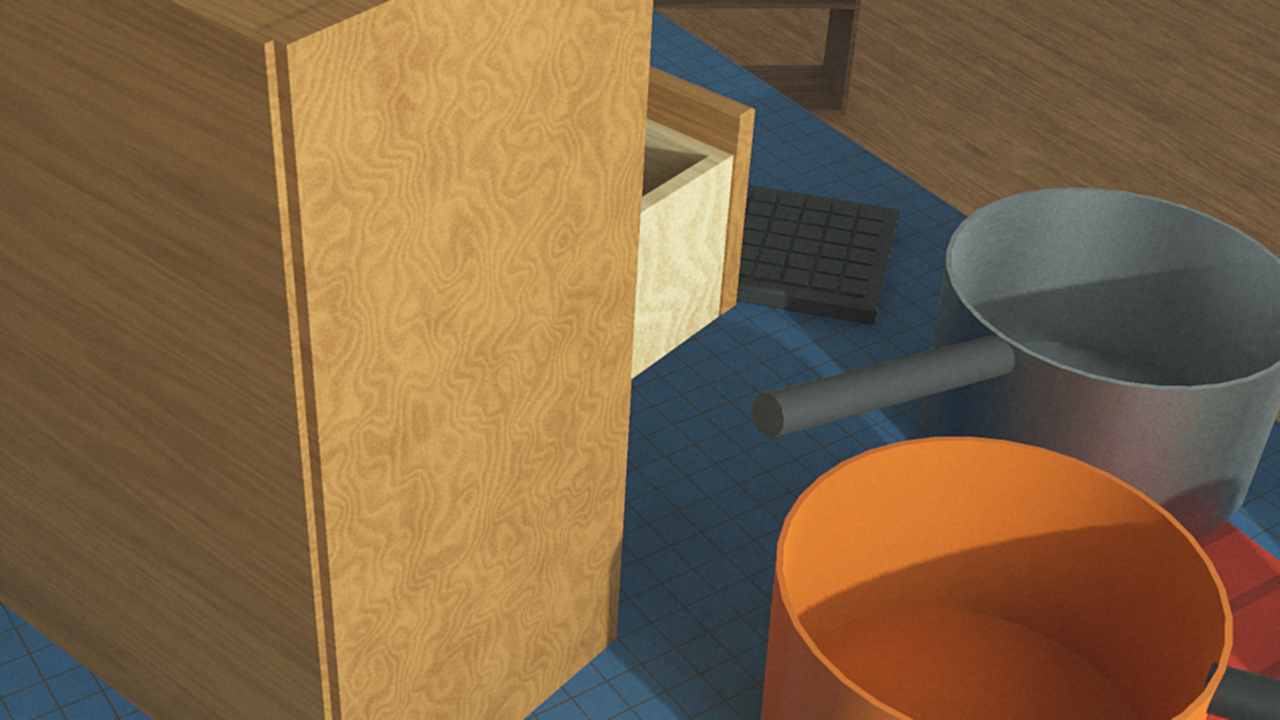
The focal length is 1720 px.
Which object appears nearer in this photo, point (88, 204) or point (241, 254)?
point (241, 254)

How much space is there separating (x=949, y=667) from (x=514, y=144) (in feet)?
1.27

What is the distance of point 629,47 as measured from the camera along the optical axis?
67.1cm

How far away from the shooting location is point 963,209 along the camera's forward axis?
2628 mm

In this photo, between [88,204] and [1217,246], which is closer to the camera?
[88,204]

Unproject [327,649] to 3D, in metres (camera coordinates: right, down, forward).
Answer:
(-0.125, 0.115, 0.685)

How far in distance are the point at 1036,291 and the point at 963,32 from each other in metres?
2.15

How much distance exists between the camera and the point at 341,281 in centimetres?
59.0

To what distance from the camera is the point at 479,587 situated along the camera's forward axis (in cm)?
75.0

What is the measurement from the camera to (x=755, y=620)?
0.90m

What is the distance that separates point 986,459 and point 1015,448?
0.02 meters

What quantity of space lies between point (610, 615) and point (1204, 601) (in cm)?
28.5

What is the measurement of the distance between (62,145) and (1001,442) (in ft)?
1.50

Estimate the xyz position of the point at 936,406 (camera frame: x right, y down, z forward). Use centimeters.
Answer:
(17.1, 2.7, 99.4)

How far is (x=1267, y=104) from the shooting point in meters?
2.96

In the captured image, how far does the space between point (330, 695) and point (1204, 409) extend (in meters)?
0.47

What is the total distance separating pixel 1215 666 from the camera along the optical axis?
0.73m

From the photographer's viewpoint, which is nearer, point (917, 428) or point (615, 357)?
point (615, 357)

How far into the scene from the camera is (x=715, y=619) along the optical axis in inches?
35.27

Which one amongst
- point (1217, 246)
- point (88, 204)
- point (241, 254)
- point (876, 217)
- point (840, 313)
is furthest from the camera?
point (876, 217)

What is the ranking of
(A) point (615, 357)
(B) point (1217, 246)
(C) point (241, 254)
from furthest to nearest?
(B) point (1217, 246)
(A) point (615, 357)
(C) point (241, 254)

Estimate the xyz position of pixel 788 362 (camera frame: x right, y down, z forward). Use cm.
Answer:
(9.3, 0.2, 108.0)

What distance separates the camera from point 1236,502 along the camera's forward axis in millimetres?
970
